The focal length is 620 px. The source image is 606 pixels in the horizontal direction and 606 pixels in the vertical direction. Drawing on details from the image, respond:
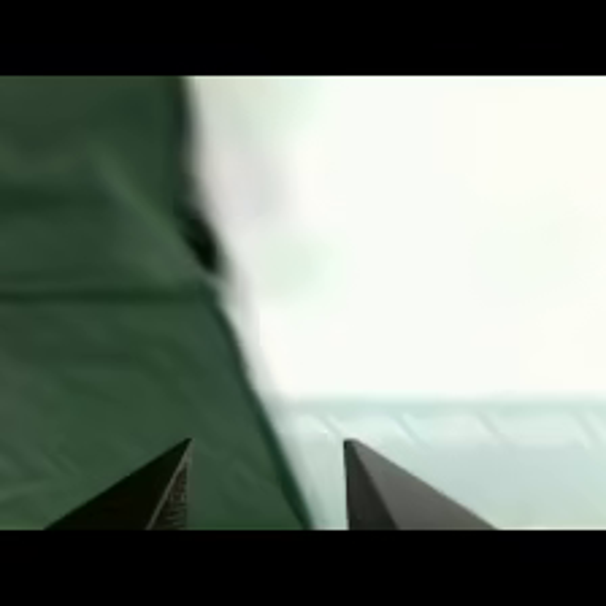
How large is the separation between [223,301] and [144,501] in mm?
151

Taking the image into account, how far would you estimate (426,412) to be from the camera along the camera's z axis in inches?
11.00

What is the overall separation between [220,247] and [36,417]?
0.563ft

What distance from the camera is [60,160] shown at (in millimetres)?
277

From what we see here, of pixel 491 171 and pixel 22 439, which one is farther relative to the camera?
pixel 22 439

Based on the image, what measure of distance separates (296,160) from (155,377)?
142 mm

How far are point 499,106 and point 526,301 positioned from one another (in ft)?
0.239

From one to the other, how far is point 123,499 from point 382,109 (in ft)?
0.515

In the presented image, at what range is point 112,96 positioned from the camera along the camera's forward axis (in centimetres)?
25.1

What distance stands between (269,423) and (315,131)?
15.0 cm

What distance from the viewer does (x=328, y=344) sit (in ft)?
0.911

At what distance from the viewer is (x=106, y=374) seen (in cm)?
33.4

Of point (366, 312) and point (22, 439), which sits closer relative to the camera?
point (366, 312)

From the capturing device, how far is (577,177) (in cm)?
20.6

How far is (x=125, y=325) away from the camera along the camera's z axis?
0.313 metres

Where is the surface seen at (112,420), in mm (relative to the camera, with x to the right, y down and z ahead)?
(-85, 48, 350)

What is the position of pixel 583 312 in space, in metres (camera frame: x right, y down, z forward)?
(0.118, -0.009, 0.229)

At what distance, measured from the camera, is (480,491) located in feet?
0.962

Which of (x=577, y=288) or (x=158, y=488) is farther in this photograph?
(x=577, y=288)

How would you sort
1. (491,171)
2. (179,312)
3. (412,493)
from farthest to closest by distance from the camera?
(179,312), (491,171), (412,493)

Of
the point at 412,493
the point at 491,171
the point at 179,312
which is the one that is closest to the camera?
the point at 412,493

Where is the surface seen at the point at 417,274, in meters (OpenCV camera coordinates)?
(0.061, -0.025, 0.245)

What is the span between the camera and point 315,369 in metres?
0.288
